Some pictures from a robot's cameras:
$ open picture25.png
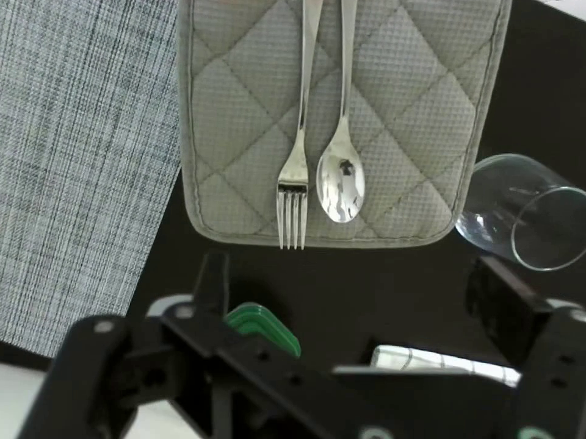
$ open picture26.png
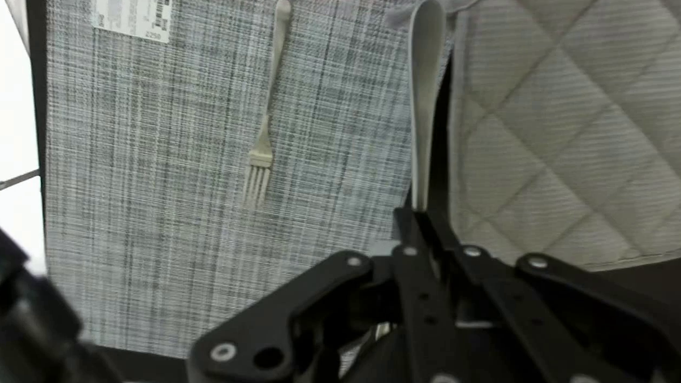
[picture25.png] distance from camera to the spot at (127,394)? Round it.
11 cm

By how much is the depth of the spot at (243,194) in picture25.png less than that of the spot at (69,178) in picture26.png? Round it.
6 cm

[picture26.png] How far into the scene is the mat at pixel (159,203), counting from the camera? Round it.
38 cm

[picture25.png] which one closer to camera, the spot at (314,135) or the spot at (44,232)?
the spot at (314,135)

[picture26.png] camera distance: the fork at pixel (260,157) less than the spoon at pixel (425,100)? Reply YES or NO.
NO

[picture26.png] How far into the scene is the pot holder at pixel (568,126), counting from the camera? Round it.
25 cm

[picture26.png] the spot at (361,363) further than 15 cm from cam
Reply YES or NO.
NO

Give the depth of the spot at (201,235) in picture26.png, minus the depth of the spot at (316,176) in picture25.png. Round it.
9 cm

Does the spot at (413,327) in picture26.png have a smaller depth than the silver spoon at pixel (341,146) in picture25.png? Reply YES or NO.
YES

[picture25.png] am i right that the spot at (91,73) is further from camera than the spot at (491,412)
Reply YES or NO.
YES

